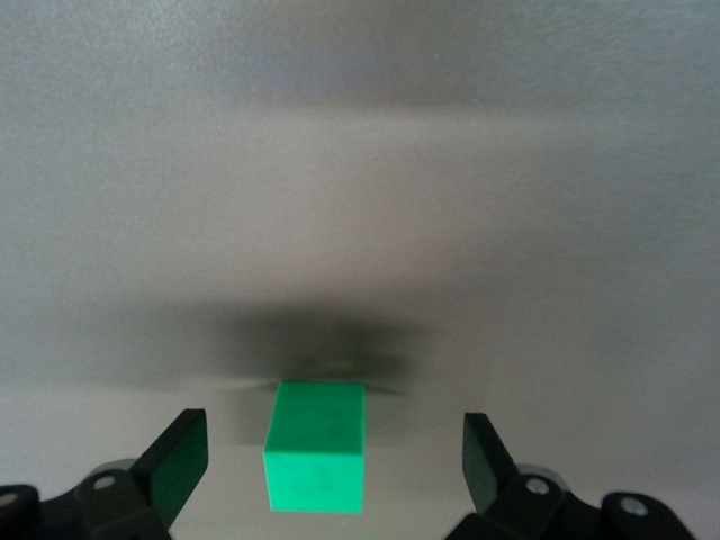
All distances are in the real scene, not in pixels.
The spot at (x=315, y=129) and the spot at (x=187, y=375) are 115 mm apart.
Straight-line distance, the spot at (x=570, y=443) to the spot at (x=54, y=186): 226 mm.
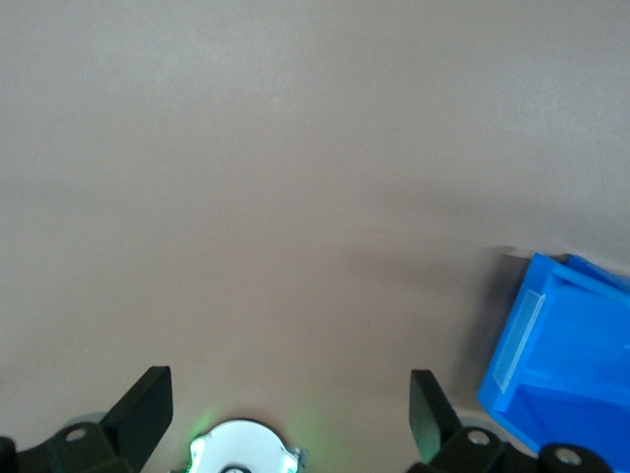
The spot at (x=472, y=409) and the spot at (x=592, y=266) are 282 mm apart.
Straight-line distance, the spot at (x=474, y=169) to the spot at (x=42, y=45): 577 mm.
